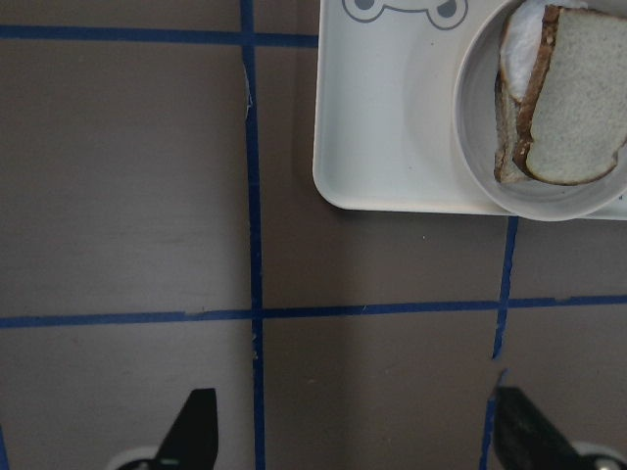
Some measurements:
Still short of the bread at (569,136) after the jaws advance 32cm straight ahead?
No
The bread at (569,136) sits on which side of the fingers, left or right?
Right, I think.
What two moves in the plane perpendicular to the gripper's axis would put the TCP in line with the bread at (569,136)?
Shift 19.1cm right and 11.4cm up.
